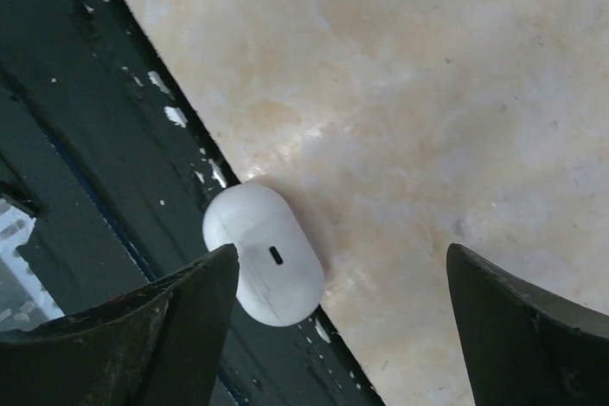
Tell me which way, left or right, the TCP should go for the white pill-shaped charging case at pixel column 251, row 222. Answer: left
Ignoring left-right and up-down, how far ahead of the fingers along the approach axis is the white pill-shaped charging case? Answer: 0.6 inches
